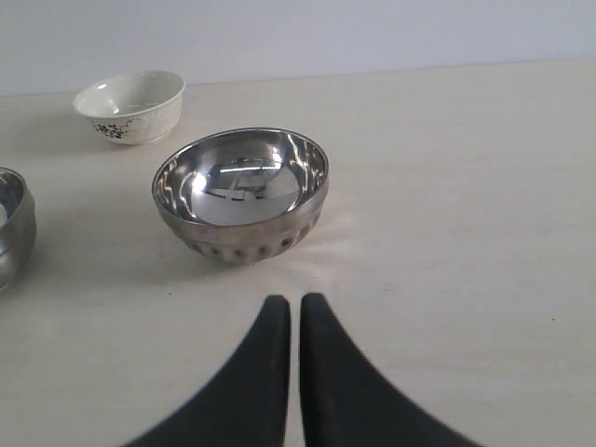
I need to know which of the spot at (446, 258) and the spot at (489, 73) is farther from the camera. Return JSON.
Answer: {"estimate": "spot at (489, 73)"}
Estimate the real-world distance between the spot at (326, 131) and the spot at (446, 258). I need it in mm. Return JSON.
Answer: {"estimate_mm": 229}
Taking depth into account, what's the distance between the spot at (380, 316) and the spot at (376, 202) in mm? Return JSON.
Answer: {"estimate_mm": 129}
Estimate, in the real 3D scene, the distance from the spot at (535, 111) to the spot at (489, 73). I need it in mm. Return JSON.
Answer: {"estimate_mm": 117}
Between the spot at (380, 316) and the spot at (376, 202), which is further from where the shot was taken? Return JSON.
Answer: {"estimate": "spot at (376, 202)"}
Of the spot at (535, 111) and the spot at (249, 209), which sits deeper in the scene? Return JSON.
Answer: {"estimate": "spot at (535, 111)"}
please estimate depth for the spot at (326, 131)
I need it in mm. Return JSON.
Answer: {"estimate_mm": 529}
